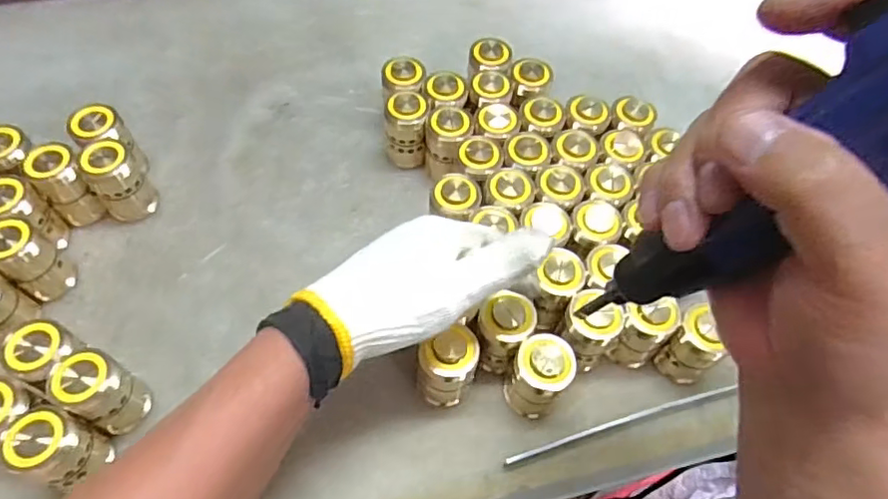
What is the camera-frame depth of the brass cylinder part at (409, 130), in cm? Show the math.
Opposite edges: (406, 90), (406, 169)
True size across the line of sight ≈ 6.8 cm
Apparent size = 169 − 90 = 79 px
Focal length ≈ 580 px
Distance from the camera = focal length × true size ÷ apparent size = 580 × 6.8 ÷ 79 = 49.9 cm
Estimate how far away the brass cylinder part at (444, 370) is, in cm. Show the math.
Opposite edges: (452, 325), (451, 406)
True size across the line of sight ≈ 5.6 cm
Apparent size = √((452 − 451)² + (406 − 325)²) = 81 px
Distance from the camera = focal length × true size ÷ apparent size = 580 × 5.6 ÷ 81 = 40.1 cm
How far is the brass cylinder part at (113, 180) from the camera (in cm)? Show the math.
Opposite edges: (92, 143), (146, 217)
True size across the line of sight ≈ 7.4 cm
Apparent size = √((146 − 92)² + (217 − 143)²) = 92 px
Distance from the camera = focal length × true size ÷ apparent size = 580 × 7.4 ÷ 92 = 46.7 cm
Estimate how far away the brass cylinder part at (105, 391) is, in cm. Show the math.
Opposite edges: (53, 364), (144, 419)
True size across the line of sight ≈ 6.8 cm
Apparent size = √((144 − 53)² + (419 − 364)²) = 106 px
Distance from the camera = focal length × true size ÷ apparent size = 580 × 6.8 ÷ 106 = 37.2 cm
